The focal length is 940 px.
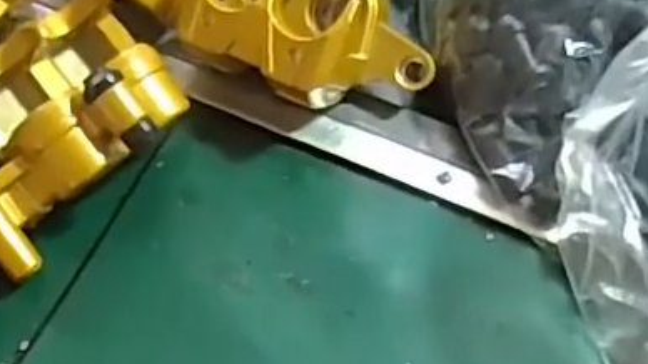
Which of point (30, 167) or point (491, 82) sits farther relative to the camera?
point (491, 82)

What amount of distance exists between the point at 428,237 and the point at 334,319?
0.167 ft

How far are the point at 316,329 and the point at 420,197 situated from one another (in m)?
0.07

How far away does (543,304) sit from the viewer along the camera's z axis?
352 millimetres

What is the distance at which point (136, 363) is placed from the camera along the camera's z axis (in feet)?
1.09

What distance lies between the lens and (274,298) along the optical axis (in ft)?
1.14

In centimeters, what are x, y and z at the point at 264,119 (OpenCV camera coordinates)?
(-2.5, -2.6, 38.8)

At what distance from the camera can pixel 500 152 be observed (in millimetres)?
374

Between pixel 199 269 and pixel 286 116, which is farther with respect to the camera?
pixel 286 116

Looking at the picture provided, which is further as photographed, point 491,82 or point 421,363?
point 491,82

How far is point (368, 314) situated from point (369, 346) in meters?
0.01

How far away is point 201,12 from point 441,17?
101 millimetres

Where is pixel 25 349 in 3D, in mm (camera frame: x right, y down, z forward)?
(-107, 60, 334)

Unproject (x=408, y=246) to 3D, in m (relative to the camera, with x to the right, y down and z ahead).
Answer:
(0.032, 0.024, 0.363)

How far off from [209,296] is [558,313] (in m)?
0.13

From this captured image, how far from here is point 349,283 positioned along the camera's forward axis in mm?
352

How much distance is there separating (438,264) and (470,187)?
38mm

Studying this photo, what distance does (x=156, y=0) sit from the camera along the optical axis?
39.1cm

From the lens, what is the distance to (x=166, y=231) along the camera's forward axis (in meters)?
0.36

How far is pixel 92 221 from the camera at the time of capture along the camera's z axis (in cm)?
36.3

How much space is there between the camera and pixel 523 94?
1.217 ft
